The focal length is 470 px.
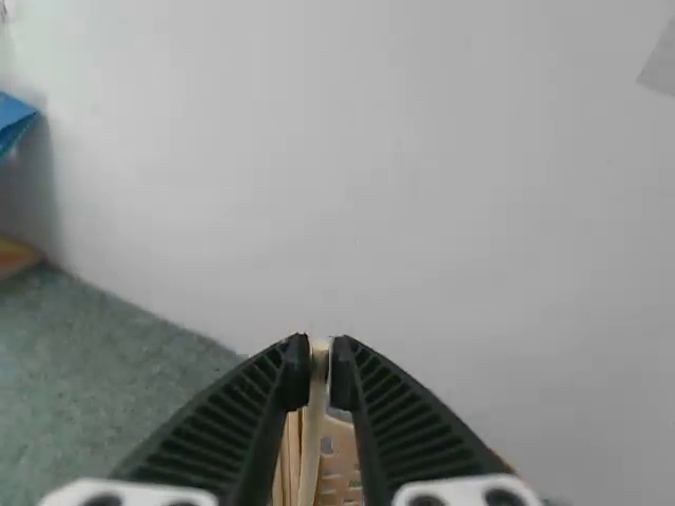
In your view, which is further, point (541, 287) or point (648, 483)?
point (648, 483)

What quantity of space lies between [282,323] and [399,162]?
0.669 ft

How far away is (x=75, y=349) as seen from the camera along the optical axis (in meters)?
0.454

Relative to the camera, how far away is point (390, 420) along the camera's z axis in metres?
0.092

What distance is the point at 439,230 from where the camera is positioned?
0.351 meters

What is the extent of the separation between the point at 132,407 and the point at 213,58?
0.974ft

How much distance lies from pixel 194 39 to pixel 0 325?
0.336m

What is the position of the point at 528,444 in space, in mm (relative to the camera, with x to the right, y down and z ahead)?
(155, 164, 410)

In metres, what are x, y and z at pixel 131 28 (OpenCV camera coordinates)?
(-0.169, -0.175, 0.371)

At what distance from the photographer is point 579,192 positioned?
0.990ft

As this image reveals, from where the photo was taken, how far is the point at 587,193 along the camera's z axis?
0.300m

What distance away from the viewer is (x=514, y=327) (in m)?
0.365

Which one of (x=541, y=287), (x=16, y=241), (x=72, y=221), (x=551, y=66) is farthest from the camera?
(x=16, y=241)

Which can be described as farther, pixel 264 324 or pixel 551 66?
pixel 264 324

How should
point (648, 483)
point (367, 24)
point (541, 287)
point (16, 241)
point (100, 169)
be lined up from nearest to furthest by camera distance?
1. point (367, 24)
2. point (541, 287)
3. point (648, 483)
4. point (100, 169)
5. point (16, 241)

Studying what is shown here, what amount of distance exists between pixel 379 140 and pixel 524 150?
0.320 ft

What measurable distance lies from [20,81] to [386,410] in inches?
19.89

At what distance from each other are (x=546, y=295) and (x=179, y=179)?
1.044 feet

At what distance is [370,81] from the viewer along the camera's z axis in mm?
321

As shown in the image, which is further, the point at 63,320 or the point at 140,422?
the point at 63,320

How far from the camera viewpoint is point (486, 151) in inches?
12.29

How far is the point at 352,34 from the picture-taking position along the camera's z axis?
31.1 centimetres

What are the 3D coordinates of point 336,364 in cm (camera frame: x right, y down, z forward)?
(-0.3, 2.7, 11.5)
